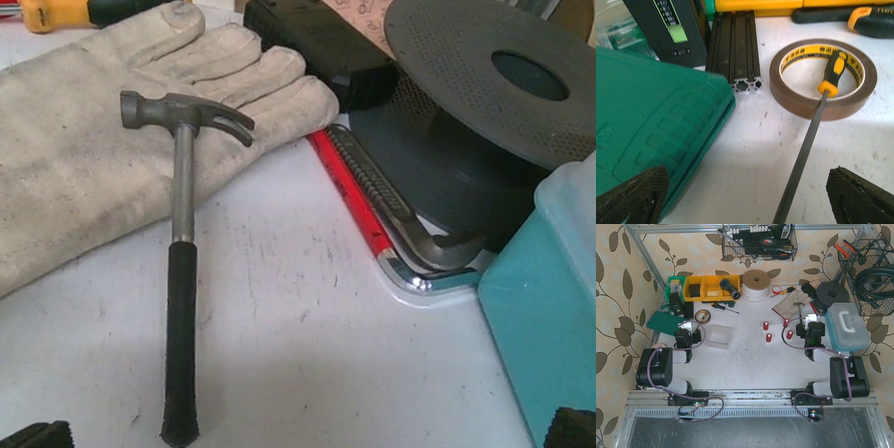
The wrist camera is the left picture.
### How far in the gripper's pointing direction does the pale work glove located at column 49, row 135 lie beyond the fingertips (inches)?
6 inches

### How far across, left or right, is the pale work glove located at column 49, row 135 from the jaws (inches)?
left 5 inches

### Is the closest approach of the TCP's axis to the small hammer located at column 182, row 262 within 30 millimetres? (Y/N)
N

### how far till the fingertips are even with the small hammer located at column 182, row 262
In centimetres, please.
11 centimetres

